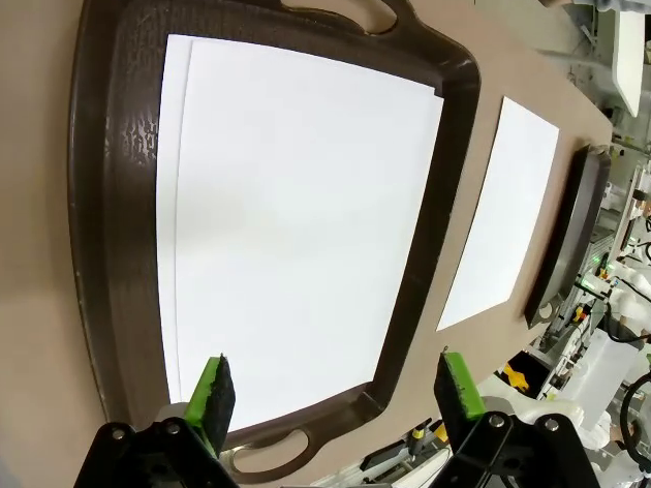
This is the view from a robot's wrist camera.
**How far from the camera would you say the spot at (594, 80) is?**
2.87 m.

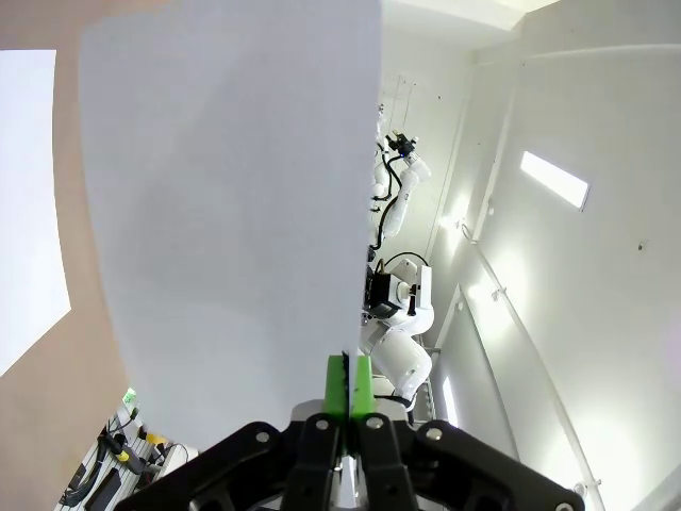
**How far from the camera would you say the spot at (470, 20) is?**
3.42 m.

